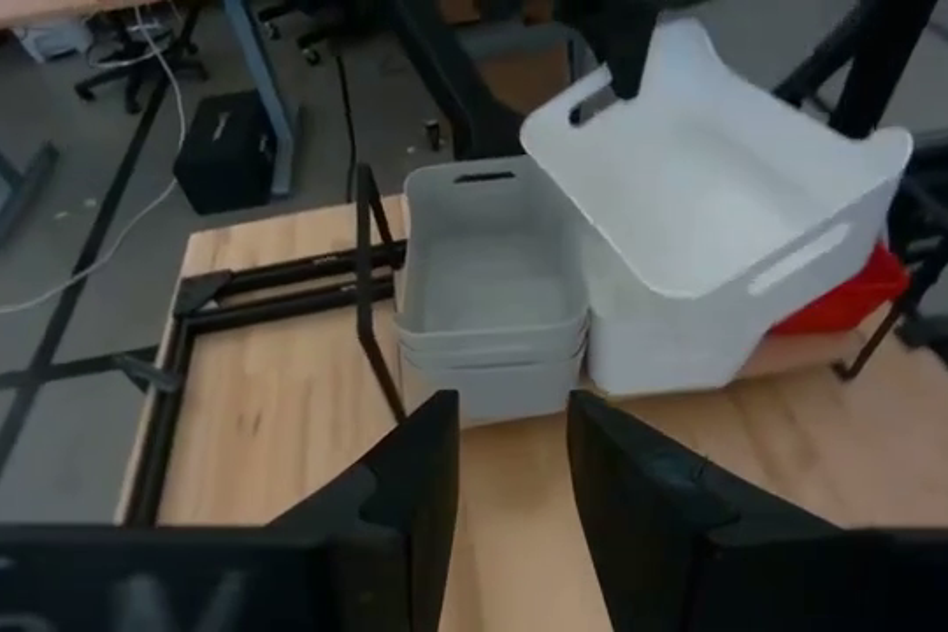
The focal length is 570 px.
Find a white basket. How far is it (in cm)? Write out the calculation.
Location: (734, 201)
Edges: (594, 73), (795, 309)
Span in the image = √((795 − 594)² + (309 − 73)²) = 310 px
Real span ≈ 20.6 cm
Depth = focal length × real span / span in the image = 570 × 20.6 / 310 = 37.9 cm
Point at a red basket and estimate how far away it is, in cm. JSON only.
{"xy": [850, 301], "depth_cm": 45.4}
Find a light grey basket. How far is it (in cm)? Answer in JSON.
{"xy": [495, 297], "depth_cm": 55.6}
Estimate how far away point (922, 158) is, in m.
0.67
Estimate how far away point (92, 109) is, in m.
2.92
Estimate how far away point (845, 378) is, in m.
0.51
